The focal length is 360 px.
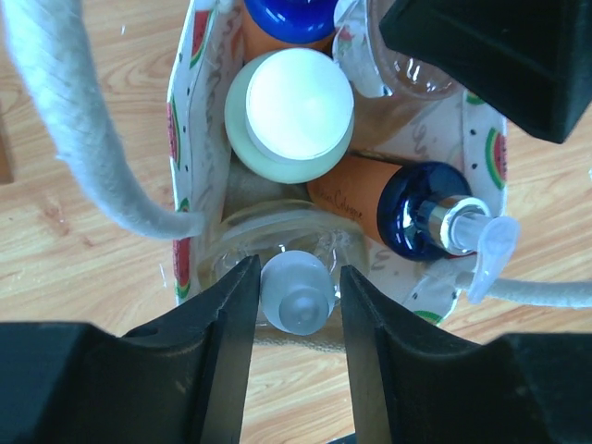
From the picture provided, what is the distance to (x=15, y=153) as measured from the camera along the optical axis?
0.924ft

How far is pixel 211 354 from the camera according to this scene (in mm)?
71

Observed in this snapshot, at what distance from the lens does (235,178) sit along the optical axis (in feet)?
0.999

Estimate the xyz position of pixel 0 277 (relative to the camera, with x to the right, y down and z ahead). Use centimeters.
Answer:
(-24.7, 4.2, 29.3)

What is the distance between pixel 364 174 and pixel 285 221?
0.235ft

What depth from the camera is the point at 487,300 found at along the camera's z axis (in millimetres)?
360

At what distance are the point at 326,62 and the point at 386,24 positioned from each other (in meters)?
0.033

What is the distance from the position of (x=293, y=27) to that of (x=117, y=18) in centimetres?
18.9

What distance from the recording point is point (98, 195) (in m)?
0.078

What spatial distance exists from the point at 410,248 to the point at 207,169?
13.0 cm

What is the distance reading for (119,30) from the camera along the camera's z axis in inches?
11.04

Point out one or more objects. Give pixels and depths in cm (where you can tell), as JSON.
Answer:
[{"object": "clear bottle", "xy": [296, 298]}, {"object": "cream-capped bottle", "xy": [289, 114], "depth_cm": 15.4}]

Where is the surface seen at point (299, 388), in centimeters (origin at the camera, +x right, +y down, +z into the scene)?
(-0.2, 15.6, 34.4)

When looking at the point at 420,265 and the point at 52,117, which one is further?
the point at 420,265

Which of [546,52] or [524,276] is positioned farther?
[524,276]

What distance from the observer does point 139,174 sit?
0.298 meters

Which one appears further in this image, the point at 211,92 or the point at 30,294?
the point at 30,294

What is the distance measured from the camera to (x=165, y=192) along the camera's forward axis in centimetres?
30.2
